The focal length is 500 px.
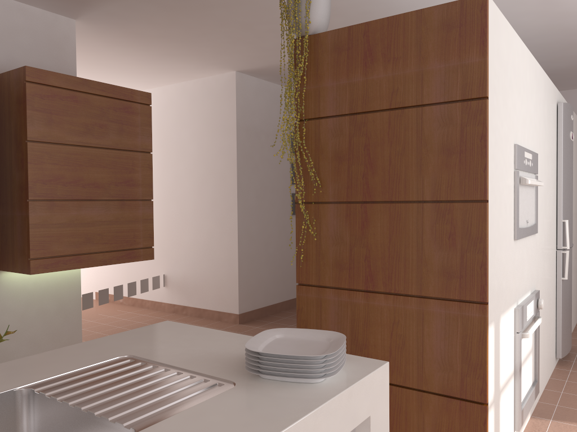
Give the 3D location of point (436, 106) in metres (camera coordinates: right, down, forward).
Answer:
(0.61, -0.45, 2.04)

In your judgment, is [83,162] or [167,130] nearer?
[83,162]

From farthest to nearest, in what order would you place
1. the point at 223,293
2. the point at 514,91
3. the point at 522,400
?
the point at 223,293 → the point at 522,400 → the point at 514,91

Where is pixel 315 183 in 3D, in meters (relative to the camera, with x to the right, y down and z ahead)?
(0.13, -0.15, 2.38)

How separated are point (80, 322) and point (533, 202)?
3.05 meters

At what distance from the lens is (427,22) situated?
6.73 feet

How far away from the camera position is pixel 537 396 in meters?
2.81

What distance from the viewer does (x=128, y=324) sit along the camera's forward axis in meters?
4.97

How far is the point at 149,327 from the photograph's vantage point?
1636 mm

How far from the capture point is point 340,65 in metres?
2.29

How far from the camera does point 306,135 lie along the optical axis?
2.41 metres

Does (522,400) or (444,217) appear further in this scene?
(522,400)

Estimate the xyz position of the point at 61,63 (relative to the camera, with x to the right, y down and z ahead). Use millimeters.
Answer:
(-1553, -1045, 3413)

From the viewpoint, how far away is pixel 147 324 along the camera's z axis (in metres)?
4.99

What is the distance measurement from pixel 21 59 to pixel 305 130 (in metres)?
2.06

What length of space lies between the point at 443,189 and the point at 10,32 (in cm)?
282

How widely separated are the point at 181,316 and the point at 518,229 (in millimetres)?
3798

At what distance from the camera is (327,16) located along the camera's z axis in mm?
2390

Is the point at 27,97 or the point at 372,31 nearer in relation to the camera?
the point at 372,31

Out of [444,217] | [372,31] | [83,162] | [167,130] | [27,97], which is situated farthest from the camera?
[167,130]

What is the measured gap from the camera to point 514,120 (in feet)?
7.70

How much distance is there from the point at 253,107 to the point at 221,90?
0.36 m

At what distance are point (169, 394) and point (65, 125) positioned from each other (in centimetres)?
245
